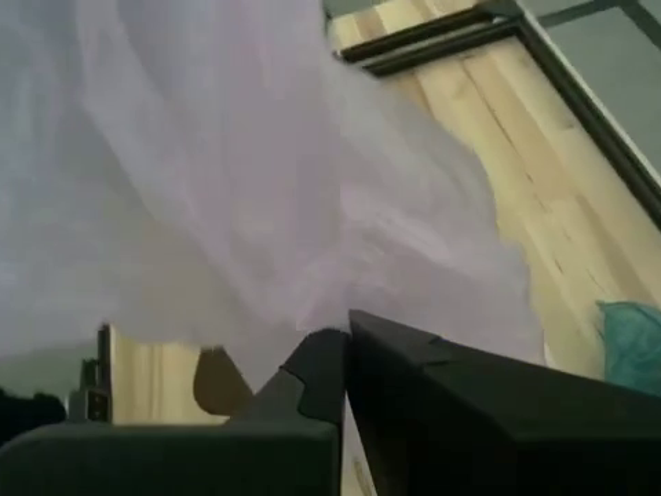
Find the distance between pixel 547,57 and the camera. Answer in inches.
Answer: 28.3 in
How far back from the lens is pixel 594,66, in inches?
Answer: 67.3 in
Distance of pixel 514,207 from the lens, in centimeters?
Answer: 61.2 cm
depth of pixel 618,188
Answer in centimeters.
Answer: 60.4 cm
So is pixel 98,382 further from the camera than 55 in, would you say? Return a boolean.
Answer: False
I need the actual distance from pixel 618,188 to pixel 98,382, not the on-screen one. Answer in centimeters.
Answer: 72.7 cm
